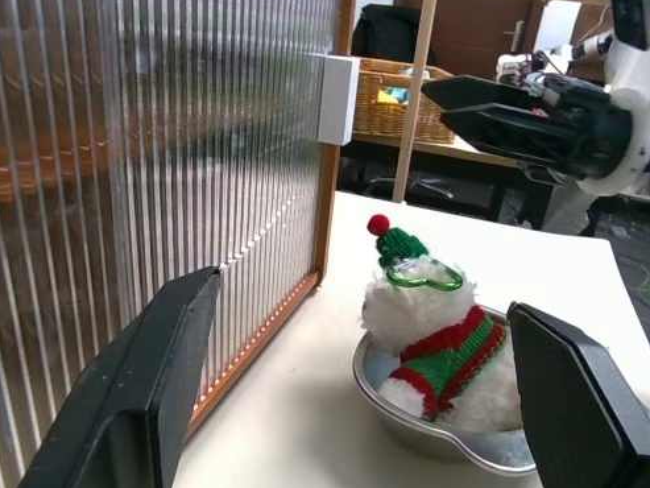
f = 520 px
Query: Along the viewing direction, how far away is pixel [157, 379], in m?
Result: 0.070 metres
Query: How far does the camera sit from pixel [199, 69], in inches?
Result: 8.4 inches
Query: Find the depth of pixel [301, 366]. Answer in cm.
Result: 35.9 centimetres
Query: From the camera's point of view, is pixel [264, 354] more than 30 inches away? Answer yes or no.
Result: no
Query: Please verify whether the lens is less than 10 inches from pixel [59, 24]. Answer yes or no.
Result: yes
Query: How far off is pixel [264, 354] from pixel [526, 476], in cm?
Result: 18.5 centimetres
